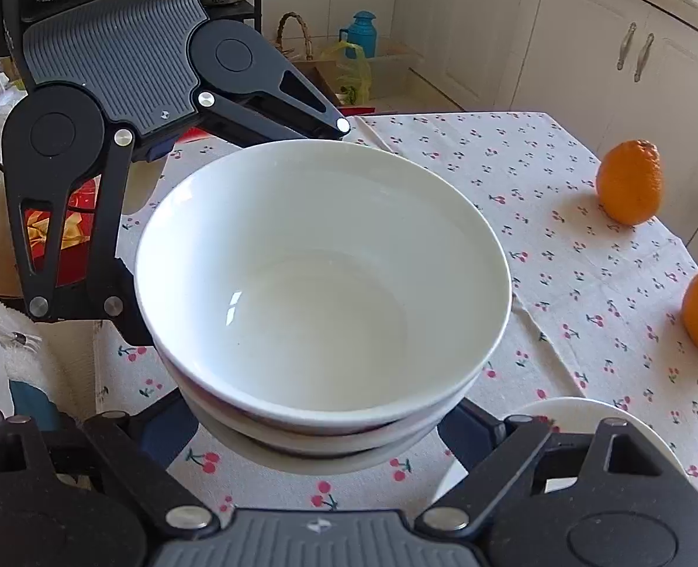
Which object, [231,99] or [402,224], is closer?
[402,224]

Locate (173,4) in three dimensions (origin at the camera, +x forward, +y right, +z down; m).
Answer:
(0.147, -0.073, -0.120)

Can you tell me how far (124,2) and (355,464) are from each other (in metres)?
0.18

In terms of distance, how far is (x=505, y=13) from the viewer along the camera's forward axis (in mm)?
1178

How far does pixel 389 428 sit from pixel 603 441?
0.05 metres

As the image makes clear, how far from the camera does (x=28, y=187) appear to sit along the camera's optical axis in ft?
0.39

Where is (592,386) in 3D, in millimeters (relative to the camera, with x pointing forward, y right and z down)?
(274, 178, 73)

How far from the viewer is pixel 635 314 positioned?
0.33 meters

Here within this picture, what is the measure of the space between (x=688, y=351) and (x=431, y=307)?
0.34 m

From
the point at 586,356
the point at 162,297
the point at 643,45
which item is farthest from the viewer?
the point at 643,45

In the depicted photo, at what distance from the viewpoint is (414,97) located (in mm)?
1795

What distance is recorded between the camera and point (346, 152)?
0.488 ft

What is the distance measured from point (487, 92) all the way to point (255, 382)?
1555mm

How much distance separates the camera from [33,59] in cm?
11.6

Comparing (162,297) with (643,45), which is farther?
(643,45)

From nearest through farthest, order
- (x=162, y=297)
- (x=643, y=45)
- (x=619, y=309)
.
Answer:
(x=162, y=297), (x=619, y=309), (x=643, y=45)

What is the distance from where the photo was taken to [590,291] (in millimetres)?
335

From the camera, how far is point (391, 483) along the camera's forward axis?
0.22 metres

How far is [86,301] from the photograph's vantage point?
0.13 meters

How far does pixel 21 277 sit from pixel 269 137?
0.11m

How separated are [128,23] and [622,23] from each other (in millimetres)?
1188

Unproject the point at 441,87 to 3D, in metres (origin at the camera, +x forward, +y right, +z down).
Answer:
(1.642, 0.391, -0.803)

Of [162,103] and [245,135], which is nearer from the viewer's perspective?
[162,103]
